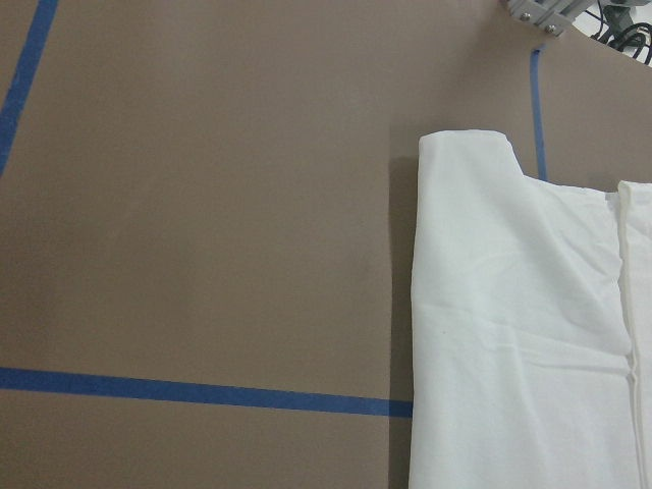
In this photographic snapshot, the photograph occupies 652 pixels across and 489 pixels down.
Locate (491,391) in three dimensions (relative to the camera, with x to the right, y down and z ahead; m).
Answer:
(0.110, 0.096, 0.315)

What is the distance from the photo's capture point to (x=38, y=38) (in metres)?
0.275

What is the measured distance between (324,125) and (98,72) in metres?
0.147

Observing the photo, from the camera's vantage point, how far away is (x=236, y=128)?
1.019 feet

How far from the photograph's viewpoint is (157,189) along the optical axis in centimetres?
27.8

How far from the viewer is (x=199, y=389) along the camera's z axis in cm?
25.7

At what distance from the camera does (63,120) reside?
268 millimetres

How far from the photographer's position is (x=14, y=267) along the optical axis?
0.783ft

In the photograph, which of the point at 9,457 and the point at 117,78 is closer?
the point at 9,457

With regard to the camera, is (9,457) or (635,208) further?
(635,208)

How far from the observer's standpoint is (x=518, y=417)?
1.047ft

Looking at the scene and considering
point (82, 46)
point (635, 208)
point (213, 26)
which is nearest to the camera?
point (82, 46)

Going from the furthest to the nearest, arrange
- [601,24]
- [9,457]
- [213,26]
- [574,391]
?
[601,24], [574,391], [213,26], [9,457]

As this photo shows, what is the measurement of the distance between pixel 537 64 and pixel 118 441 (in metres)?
0.468

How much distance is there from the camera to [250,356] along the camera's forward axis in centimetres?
27.2

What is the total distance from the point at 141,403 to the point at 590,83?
1.661ft

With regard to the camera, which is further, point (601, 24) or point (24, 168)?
point (601, 24)

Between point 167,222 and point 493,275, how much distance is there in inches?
8.91

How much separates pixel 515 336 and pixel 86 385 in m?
0.276

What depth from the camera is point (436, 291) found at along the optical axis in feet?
1.041

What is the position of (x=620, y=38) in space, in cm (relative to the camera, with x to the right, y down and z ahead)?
(40.0, -28.4, 63.9)

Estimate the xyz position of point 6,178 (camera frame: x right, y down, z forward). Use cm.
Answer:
(-16.8, -3.6, 24.8)

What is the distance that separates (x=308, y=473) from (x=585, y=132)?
0.403 meters
